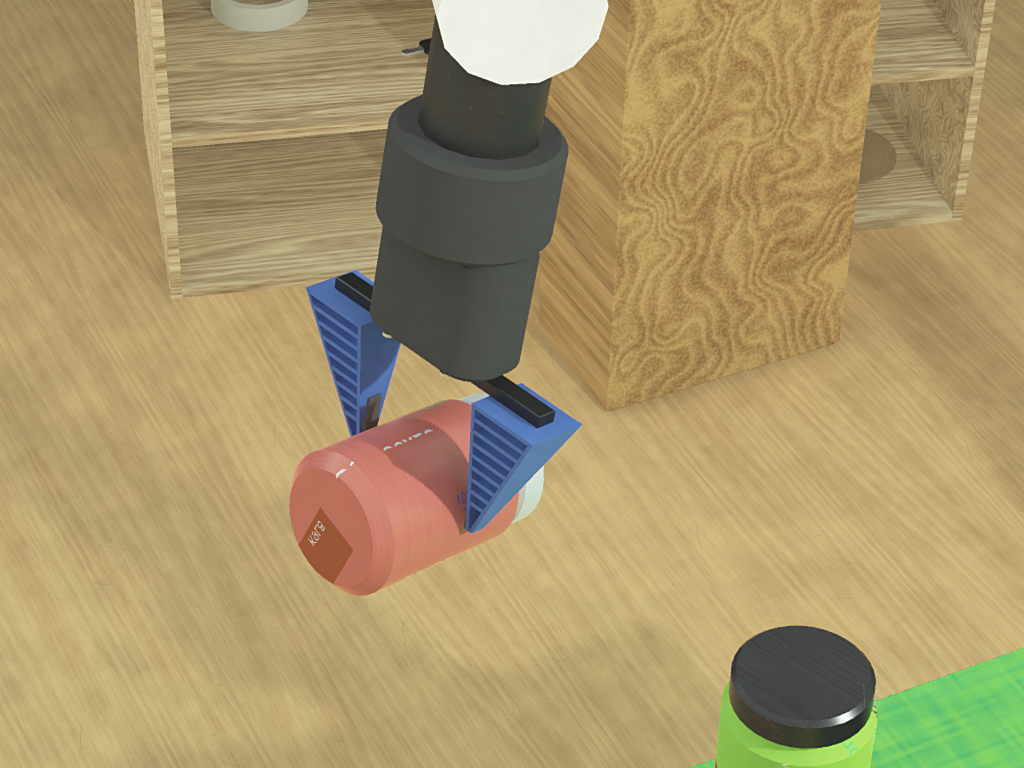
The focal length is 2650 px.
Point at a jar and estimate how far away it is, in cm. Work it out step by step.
Position in the image: (798, 703)
Edges: (722, 697), (873, 697)
Span in the image = 873 - 722 = 151 px
Actual span ≈ 6.0 cm
Distance = focal length × actual span / span in the image = 2650 × 6.0 / 151 = 105.3 cm
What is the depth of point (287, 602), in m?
2.137
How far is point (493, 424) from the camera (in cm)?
106.3
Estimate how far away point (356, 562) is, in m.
1.088
